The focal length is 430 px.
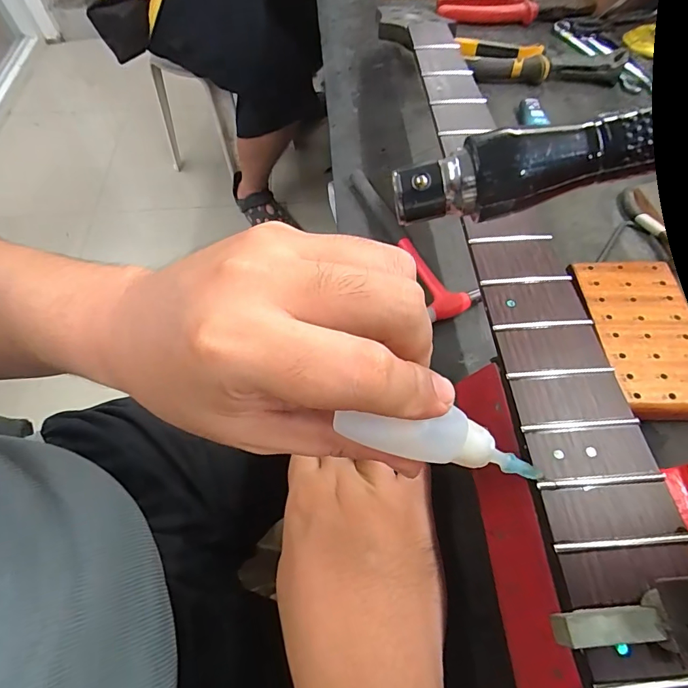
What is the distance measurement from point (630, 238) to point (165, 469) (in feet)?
1.592

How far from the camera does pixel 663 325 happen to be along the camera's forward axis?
300mm

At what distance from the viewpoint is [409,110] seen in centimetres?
47.5

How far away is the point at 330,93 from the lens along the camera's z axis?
1.653ft

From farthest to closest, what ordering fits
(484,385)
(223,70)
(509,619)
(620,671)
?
(223,70) → (484,385) → (509,619) → (620,671)

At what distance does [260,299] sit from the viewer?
0.133 meters

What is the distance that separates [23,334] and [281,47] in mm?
1152

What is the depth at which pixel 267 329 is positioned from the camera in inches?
5.03

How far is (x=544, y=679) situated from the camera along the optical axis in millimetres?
168

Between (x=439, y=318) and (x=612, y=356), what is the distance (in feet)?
0.389

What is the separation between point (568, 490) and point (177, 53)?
128.3 cm

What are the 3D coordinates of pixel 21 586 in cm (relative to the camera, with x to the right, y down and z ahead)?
(-18.8, 14.1, 24.9)

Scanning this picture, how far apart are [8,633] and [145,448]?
0.693 feet

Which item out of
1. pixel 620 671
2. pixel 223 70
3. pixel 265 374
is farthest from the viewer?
pixel 223 70

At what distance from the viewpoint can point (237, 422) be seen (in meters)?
0.162

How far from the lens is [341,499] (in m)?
0.238

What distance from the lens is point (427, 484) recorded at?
25.0 centimetres

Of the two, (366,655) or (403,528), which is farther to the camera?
(403,528)

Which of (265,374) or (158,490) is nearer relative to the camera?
(265,374)

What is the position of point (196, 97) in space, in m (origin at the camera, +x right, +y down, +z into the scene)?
(-0.471, -0.789, 1.366)

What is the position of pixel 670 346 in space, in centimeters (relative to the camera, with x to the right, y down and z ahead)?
(22.2, 0.2, 29.1)

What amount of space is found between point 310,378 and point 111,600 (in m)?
0.277

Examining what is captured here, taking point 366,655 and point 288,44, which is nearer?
point 366,655
